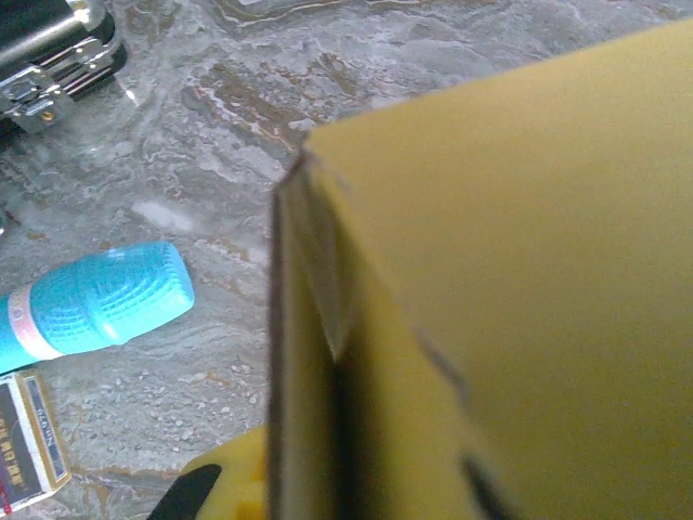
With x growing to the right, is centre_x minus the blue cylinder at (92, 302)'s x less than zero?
no
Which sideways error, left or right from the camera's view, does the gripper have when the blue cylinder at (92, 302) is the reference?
right
